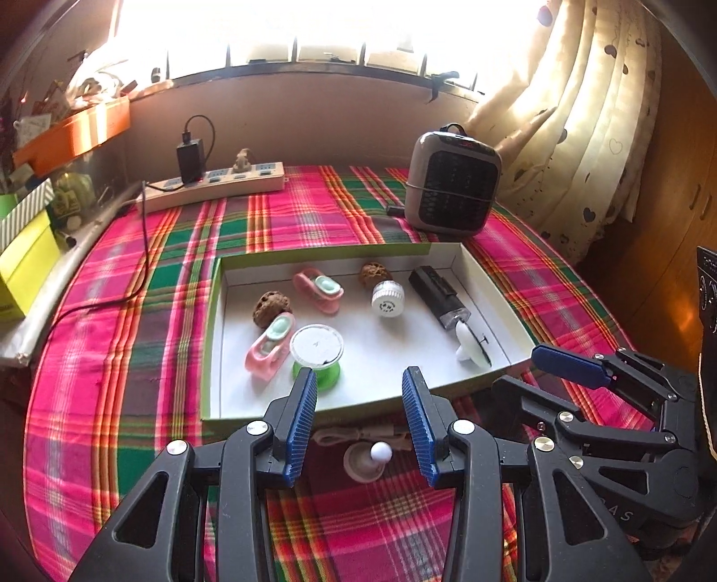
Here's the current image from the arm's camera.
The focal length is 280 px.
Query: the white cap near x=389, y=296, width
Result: about 2.6 centimeters
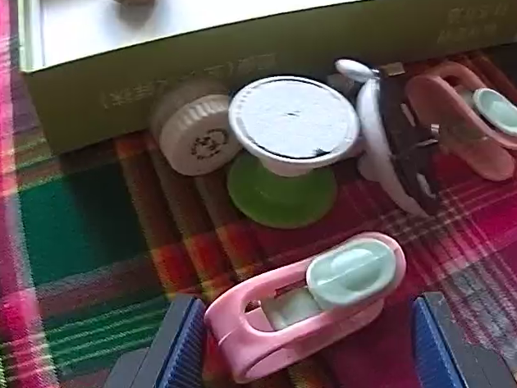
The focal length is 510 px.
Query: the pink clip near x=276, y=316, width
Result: about 2.1 centimeters
